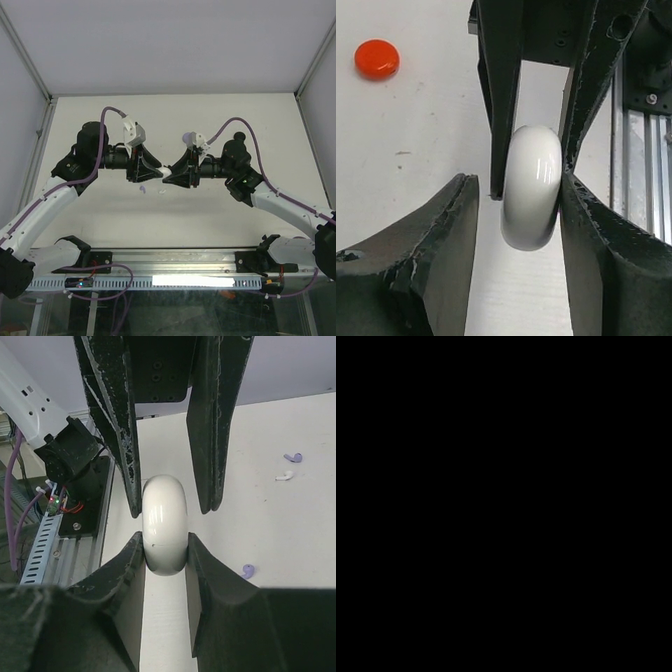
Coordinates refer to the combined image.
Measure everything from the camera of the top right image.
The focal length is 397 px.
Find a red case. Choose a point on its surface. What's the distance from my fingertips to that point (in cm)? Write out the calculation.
Where the fingertips would meet: at (517, 183), depth: about 14.9 cm
Red case: at (377, 59), depth: about 44.7 cm
Forward = object depth - fingertip depth = 44.7 - 14.9 = 29.8 cm
Right of the fingertips: about -15.8 cm
Down from the fingertips: about -10.4 cm
Total distance = sqrt(forward^2 + right^2 + down^2) = sqrt(29.8^2 + (-15.8)^2 + (-10.4)^2) = 35.3 cm
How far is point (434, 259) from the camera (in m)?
0.079
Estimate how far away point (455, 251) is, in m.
0.104
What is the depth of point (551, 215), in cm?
14.6
